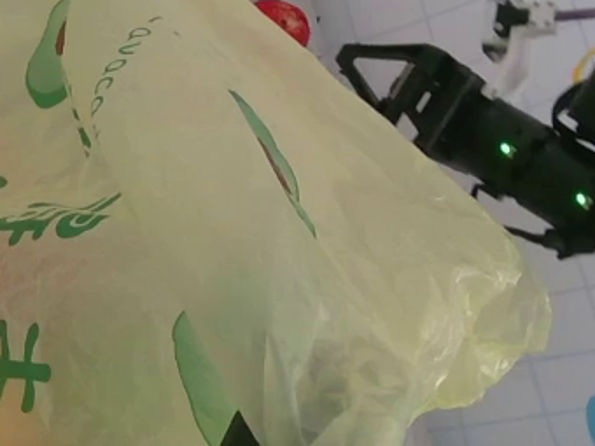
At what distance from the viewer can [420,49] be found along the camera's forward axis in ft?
1.469

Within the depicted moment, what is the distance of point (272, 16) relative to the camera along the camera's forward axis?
1.817 ft

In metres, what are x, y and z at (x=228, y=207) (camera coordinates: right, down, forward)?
(-0.011, -0.003, 0.106)

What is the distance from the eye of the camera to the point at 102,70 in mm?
135

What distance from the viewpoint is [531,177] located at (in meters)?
0.440

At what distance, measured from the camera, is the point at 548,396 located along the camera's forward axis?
807 millimetres

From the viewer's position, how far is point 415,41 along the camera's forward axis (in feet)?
2.720

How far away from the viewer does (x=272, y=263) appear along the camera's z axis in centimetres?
9.6

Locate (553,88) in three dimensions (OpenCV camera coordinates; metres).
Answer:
(0.292, -0.154, 0.774)

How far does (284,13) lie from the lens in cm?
55.9

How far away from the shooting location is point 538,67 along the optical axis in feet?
2.552

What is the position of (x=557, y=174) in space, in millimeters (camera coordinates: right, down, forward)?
(163, -31, 432)
